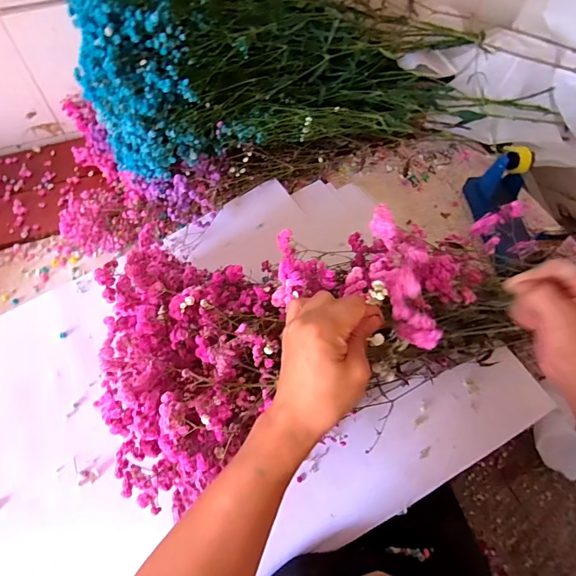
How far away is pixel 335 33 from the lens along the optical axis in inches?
25.65

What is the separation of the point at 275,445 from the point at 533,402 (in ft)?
1.28

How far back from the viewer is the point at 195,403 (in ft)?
1.24

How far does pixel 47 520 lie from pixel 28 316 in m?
0.29

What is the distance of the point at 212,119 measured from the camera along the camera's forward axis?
61.2cm

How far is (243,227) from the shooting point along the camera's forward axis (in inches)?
25.92

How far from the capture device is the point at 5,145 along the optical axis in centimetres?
79.5

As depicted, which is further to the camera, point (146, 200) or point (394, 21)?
point (394, 21)

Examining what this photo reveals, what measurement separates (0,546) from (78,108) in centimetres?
71.7

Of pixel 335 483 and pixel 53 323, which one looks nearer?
pixel 335 483

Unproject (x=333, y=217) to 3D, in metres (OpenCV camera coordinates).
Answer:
(0.077, -0.125, 0.673)

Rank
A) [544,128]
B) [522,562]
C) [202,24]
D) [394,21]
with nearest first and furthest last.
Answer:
[202,24] → [394,21] → [544,128] → [522,562]

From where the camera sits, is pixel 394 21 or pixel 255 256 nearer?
pixel 255 256

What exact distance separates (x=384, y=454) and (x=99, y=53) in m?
0.63

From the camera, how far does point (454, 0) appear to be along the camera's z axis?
35.55 inches

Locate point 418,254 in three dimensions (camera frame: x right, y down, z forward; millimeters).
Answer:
(130, -35, 397)

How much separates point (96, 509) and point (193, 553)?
0.26m

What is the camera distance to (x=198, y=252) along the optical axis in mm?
629

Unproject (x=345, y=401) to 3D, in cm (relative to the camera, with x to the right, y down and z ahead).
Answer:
(4.4, 8.7, 31.4)

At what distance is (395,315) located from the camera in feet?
1.18

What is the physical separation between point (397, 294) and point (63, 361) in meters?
0.46

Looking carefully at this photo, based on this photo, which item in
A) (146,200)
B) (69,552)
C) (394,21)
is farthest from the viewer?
(394,21)

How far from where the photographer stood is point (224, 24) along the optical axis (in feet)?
1.81
